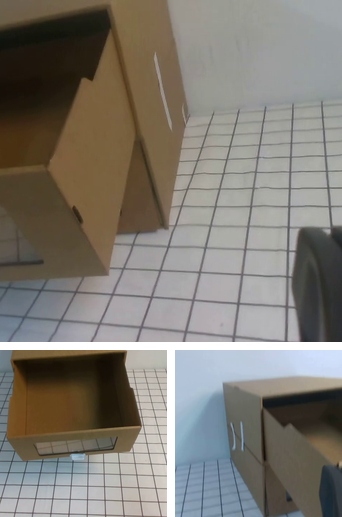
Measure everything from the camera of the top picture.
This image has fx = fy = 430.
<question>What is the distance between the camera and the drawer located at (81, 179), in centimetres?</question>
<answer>31.3</answer>
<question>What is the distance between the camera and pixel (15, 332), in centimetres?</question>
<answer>46.6</answer>
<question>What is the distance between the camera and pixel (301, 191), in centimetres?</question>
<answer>56.4</answer>
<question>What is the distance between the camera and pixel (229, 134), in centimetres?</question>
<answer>71.9</answer>
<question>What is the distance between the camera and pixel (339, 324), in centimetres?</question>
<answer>7.2</answer>
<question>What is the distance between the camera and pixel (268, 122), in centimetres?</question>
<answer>72.6</answer>
